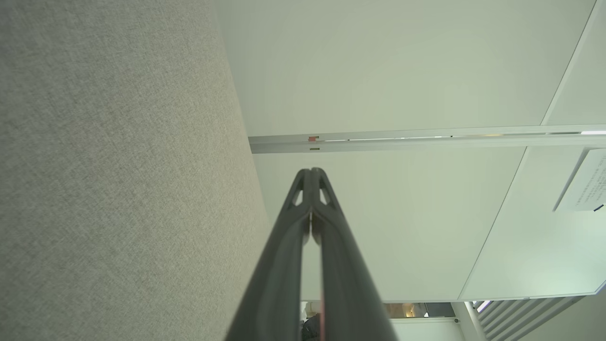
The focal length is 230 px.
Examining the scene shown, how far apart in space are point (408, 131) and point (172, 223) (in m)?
0.684

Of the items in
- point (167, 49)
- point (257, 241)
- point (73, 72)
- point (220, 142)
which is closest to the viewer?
point (73, 72)

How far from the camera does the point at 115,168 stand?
0.166 metres

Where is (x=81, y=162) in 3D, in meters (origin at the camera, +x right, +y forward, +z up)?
(-0.143, 0.142, 0.000)

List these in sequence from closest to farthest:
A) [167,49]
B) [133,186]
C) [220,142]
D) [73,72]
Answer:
[73,72]
[133,186]
[167,49]
[220,142]

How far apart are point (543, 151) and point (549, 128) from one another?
0.270ft

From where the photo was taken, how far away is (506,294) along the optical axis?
1.059 metres

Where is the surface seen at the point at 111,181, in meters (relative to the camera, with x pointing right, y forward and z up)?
(-0.139, 0.163, -0.013)

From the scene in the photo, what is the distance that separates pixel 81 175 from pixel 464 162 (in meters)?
0.899

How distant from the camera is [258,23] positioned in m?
0.598

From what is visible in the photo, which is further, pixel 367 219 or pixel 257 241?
pixel 367 219

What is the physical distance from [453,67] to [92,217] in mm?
768

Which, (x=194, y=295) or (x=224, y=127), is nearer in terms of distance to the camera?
(x=194, y=295)

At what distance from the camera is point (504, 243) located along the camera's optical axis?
0.909 meters

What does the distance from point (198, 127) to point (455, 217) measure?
3.121 feet

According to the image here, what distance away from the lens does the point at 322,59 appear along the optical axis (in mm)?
624

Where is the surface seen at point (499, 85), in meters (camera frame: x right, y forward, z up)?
(0.542, 0.616, 0.214)

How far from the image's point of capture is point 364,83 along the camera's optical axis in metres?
0.644

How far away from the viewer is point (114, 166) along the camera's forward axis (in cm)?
16.5

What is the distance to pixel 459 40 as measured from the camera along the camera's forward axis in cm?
57.2

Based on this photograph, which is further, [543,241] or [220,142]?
[543,241]

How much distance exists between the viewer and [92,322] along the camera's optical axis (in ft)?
0.485

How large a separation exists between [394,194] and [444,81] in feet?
1.300
